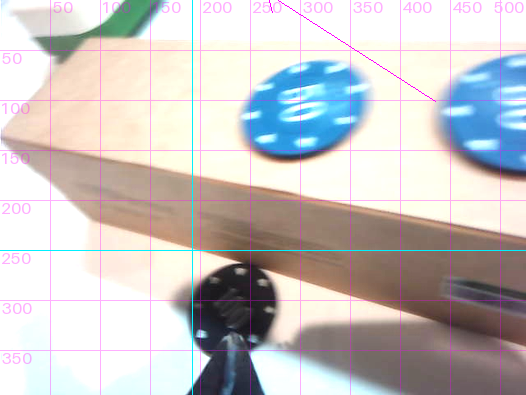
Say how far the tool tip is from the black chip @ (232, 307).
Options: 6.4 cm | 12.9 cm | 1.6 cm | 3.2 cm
6.4 cm

